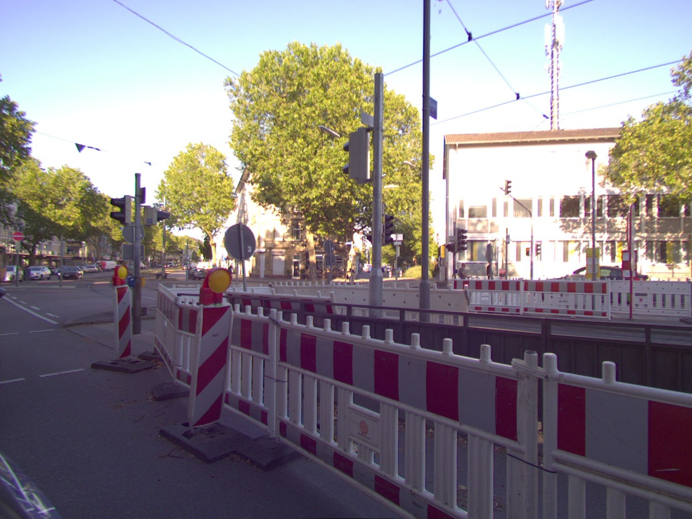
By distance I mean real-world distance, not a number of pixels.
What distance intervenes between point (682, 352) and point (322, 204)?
3385 centimetres

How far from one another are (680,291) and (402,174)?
37.7 metres

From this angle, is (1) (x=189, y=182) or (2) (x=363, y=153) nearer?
(2) (x=363, y=153)

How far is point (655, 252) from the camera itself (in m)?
34.8

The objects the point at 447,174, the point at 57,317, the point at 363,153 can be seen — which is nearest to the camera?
the point at 363,153

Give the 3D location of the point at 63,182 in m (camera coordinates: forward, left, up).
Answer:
(64.89, 42.01, 11.15)

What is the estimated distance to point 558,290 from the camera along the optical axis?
11255mm

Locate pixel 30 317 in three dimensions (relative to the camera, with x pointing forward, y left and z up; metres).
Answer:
(12.64, 9.11, -1.63)

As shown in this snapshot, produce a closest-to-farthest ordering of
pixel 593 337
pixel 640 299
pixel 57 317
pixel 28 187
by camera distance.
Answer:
pixel 593 337, pixel 640 299, pixel 57 317, pixel 28 187

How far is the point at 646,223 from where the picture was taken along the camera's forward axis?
3489 cm

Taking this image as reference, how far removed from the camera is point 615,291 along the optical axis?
1238 centimetres

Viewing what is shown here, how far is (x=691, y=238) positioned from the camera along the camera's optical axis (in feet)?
106

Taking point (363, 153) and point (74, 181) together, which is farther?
point (74, 181)

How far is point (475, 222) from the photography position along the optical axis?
37.6 metres

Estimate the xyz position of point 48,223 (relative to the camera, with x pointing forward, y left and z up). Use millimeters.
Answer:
(63055, 42985, 5012)

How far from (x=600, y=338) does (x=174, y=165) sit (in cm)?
6803

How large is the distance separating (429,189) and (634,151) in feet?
91.7

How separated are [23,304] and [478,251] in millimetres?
32242

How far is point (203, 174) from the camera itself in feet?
190

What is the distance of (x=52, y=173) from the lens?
64.7 m

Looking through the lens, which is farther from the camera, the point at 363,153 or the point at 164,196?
the point at 164,196

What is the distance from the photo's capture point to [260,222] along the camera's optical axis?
54620 millimetres

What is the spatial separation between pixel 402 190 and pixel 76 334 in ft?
120
